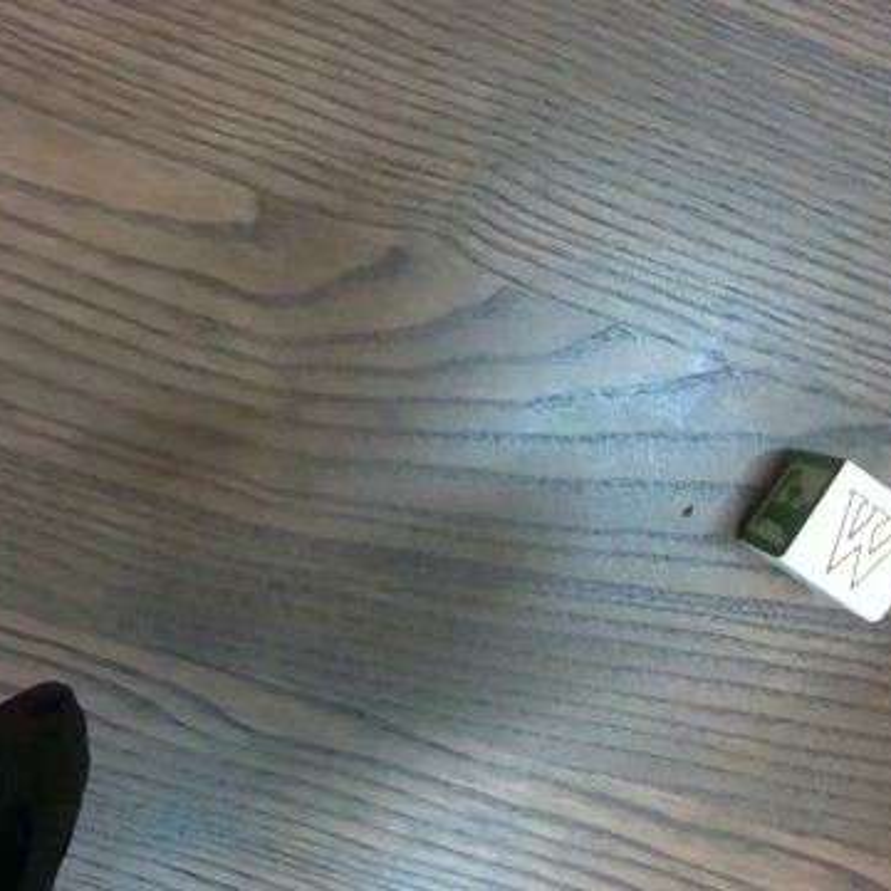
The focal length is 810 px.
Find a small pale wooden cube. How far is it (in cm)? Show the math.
Position in the image: (847, 535)
Edge pixels: (806, 583), (872, 479)
Size in pixels = √((872 − 806)² + (583 − 479)²) = 123 px
Physical size ≈ 3.0 cm
Distance from the camera = focal length × physical size ÷ size in pixels = 810 × 3.0 ÷ 123 = 19.8 cm
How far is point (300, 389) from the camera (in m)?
0.211
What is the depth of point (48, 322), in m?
0.204
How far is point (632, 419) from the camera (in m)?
0.220
